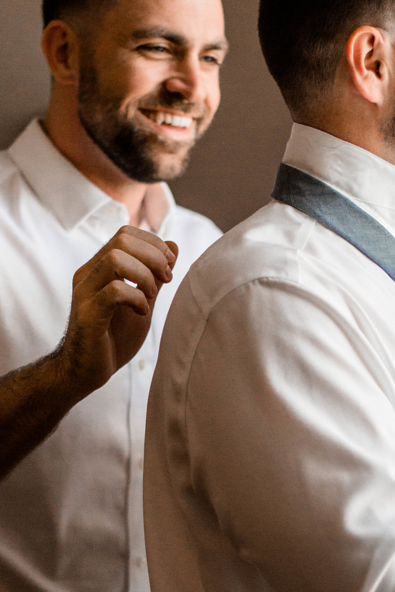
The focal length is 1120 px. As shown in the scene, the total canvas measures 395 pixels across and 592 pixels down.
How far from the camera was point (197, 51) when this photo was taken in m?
1.57

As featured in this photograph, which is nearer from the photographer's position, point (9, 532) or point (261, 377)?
point (261, 377)

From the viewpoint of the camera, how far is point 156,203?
1672mm

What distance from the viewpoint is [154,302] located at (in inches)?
43.0

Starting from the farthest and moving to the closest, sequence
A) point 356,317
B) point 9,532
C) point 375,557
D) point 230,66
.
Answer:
point 230,66 → point 9,532 → point 356,317 → point 375,557

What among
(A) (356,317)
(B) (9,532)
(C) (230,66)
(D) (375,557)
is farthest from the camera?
(C) (230,66)

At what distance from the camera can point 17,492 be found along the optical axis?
4.59 ft

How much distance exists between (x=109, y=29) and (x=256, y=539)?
94 centimetres

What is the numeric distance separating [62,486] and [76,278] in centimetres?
41

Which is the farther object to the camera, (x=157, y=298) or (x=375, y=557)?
(x=157, y=298)

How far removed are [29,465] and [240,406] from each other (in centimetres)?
64

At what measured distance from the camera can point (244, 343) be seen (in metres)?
0.85

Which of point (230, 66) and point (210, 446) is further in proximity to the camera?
point (230, 66)

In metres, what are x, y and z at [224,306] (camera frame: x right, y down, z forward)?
(0.02, 0.01, 0.87)

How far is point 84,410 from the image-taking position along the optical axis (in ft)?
4.65

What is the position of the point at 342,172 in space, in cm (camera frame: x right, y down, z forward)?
(13, -11, 100)

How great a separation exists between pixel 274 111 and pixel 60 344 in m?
1.29

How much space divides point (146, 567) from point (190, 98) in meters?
0.63

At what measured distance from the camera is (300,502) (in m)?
0.77

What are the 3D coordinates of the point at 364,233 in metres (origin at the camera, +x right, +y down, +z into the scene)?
(0.15, -0.05, 0.98)

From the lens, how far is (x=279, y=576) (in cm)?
79

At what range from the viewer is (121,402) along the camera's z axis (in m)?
1.44

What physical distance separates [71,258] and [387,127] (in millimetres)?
642
